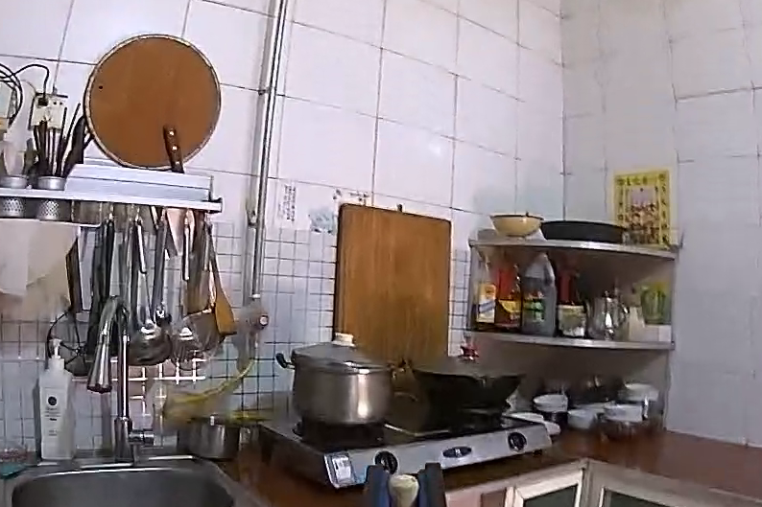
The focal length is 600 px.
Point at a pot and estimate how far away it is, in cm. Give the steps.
Position in the image: (341, 382)
Endpoints: (292, 400), (391, 367)
Apparent size = √((391 - 292)² + (400 - 367)²) = 104 px
Actual size ≈ 24.4 cm
Distance from the camera = focal length × actual size / apparent size = 600 × 24.4 / 104 = 140.8 cm
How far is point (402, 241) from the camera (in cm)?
186.1
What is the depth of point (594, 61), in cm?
220.8
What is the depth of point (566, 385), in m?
2.241
